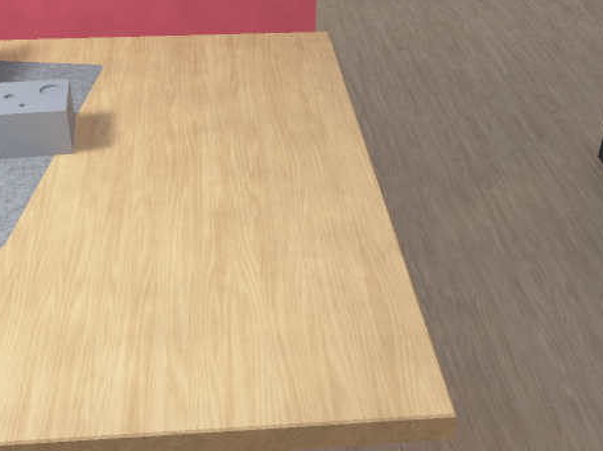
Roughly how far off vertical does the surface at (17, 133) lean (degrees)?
0
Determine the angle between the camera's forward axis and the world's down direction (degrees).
54
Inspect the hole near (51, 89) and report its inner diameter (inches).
1.1
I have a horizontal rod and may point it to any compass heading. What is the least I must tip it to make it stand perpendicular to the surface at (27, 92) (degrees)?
90
